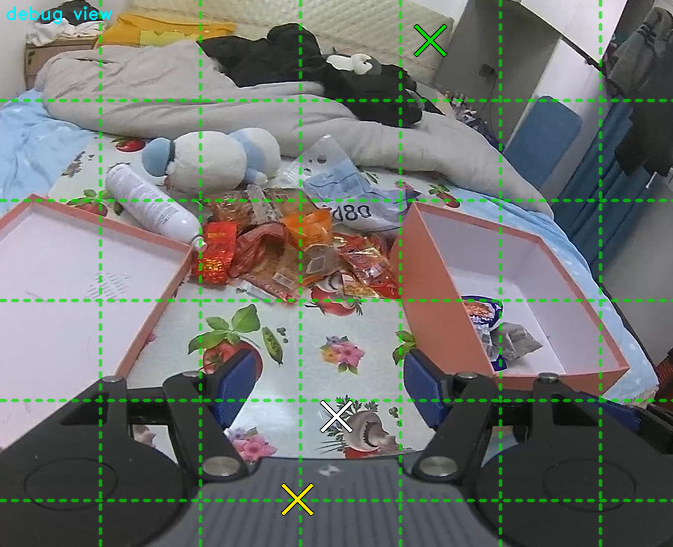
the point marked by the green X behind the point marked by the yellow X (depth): 178.6 centimetres
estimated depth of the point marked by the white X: 39.5 centimetres
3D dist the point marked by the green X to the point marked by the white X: 219.6 centimetres
